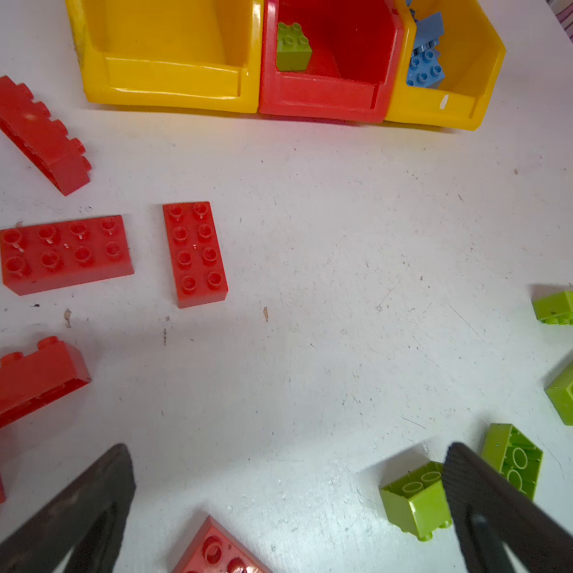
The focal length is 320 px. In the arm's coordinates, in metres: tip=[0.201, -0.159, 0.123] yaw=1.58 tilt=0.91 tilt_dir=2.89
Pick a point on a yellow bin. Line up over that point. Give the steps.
Yellow bin: at (133, 44)
Spot straight below the gripper: (224, 446)
Offset right in the picture ~ -0.097 m
Offset up in the picture ~ 0.289 m
Picture right, in the arm's axes = (cos(yaw), sin(yaw)) = (cos(1.58), sin(1.58)) = (-0.009, 1.000)
Picture up, in the arm's axes = (-sin(yaw), cos(yaw)) = (-1.000, -0.009)
Move = offset right * picture right + offset up * picture up = -0.097 * (-0.009, 1.000) + 0.289 * (-1.000, -0.009) = (-0.288, -0.100) m
Goal = tip + move = (0.201, -0.159) + (-0.288, -0.100) = (-0.087, -0.259) m
Length of the move = sqrt((-0.288)**2 + (-0.100)**2) = 0.305 m
Lined up before moving (within 0.02 m)? 0.305 >= 0.02, so no
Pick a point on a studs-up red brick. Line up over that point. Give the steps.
Studs-up red brick: at (200, 279)
Spot straight below the gripper: (224, 446)
Offset right in the picture ~ -0.024 m
Offset up in the picture ~ 0.092 m
Picture right, in the arm's axes = (cos(yaw), sin(yaw)) = (cos(1.58), sin(1.58)) = (-0.009, 1.000)
Picture up, in the arm's axes = (-sin(yaw), cos(yaw)) = (-1.000, -0.009)
Move = offset right * picture right + offset up * picture up = -0.024 * (-0.009, 1.000) + 0.092 * (-1.000, -0.009) = (-0.092, -0.025) m
Goal = tip + move = (0.201, -0.159) + (-0.092, -0.025) = (0.109, -0.184) m
Length of the move = sqrt((-0.092)**2 + (-0.025)**2) = 0.095 m
Lined up before moving (within 0.02 m)? 0.095 >= 0.02, so no
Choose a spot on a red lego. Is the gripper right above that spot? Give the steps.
Red lego: at (54, 152)
Spot straight below the gripper: (224, 446)
Offset right in the picture ~ -0.117 m
Offset up in the picture ~ 0.152 m
Picture right, in the arm's axes = (cos(yaw), sin(yaw)) = (cos(1.58), sin(1.58)) = (-0.009, 1.000)
Picture up, in the arm's axes = (-sin(yaw), cos(yaw)) = (-1.000, -0.009)
Move = offset right * picture right + offset up * picture up = -0.117 * (-0.009, 1.000) + 0.152 * (-1.000, -0.009) = (-0.151, -0.118) m
Goal = tip + move = (0.201, -0.159) + (-0.151, -0.118) = (0.050, -0.277) m
Length of the move = sqrt((-0.151)**2 + (-0.118)**2) = 0.192 m
Lined up (within 0.02 m)? 0.192 >= 0.02, so no
